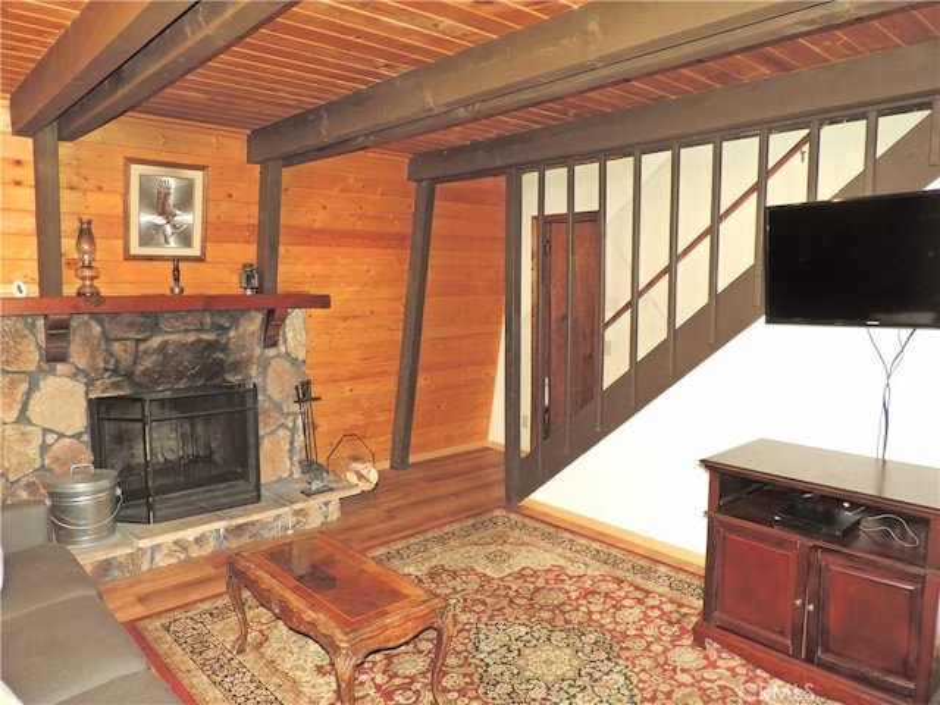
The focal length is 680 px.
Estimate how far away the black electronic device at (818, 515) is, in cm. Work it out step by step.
Opposite edges: (780, 509), (857, 526)
Physical span ≈ 31.0 cm
Apparent span = √((857 − 780)² + (526 − 509)²) = 79 px
Distance from the camera = focal length × physical span / apparent span = 680 × 31.0 / 79 = 266.8 cm
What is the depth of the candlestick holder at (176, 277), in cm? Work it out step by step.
Opposite edges: (177, 258), (177, 295)
Physical span ≈ 21.0 cm
Apparent span = 295 − 258 = 37 px
Distance from the camera = focal length × physical span / apparent span = 680 × 21.0 / 37 = 385.9 cm
